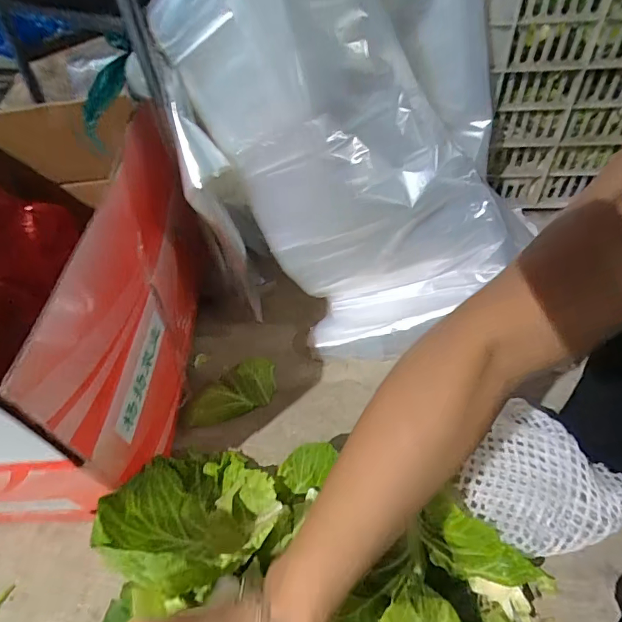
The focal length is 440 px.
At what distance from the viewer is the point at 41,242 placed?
0.597m

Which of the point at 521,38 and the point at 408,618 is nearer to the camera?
the point at 408,618

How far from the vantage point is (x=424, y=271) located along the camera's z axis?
0.576 meters

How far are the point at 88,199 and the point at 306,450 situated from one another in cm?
50.2

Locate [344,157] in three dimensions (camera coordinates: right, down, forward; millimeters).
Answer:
(35, -161, 457)

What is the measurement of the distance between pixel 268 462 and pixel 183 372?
16.1 centimetres

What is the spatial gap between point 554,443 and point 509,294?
0.290 meters

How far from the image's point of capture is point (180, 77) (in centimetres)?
46.6

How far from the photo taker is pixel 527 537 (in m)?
0.428

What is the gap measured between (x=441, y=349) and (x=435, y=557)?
26.3 centimetres

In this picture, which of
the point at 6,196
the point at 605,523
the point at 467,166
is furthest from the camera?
the point at 6,196

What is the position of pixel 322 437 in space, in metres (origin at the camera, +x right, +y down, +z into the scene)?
(0.014, 0.159, 0.547)

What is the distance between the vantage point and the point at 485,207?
49.4 cm

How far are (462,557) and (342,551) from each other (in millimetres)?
246

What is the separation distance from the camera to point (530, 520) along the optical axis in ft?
1.424

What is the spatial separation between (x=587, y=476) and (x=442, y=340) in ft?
0.973

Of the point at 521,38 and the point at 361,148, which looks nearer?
the point at 361,148

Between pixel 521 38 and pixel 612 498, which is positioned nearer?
pixel 612 498

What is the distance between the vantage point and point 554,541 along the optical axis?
1.405ft

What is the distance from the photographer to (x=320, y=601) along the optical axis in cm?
24.9

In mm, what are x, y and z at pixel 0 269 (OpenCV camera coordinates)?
(-408, -54, 573)

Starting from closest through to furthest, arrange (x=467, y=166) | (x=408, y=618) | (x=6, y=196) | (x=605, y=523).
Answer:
(x=408, y=618)
(x=605, y=523)
(x=467, y=166)
(x=6, y=196)

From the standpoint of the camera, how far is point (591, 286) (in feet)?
0.751
